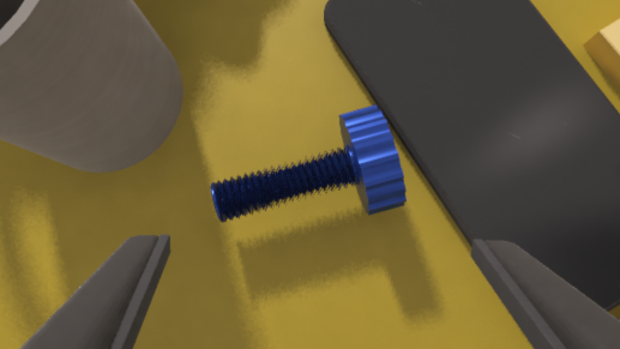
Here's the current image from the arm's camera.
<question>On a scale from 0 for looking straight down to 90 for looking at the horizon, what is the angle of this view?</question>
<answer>About 9°.</answer>
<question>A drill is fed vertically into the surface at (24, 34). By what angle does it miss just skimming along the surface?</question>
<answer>About 0°.</answer>
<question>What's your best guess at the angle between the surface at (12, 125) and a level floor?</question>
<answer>About 90°.</answer>
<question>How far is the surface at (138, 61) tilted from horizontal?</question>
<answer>About 90°.</answer>
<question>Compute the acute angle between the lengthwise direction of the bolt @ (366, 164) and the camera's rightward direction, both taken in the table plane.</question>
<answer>About 16°.</answer>
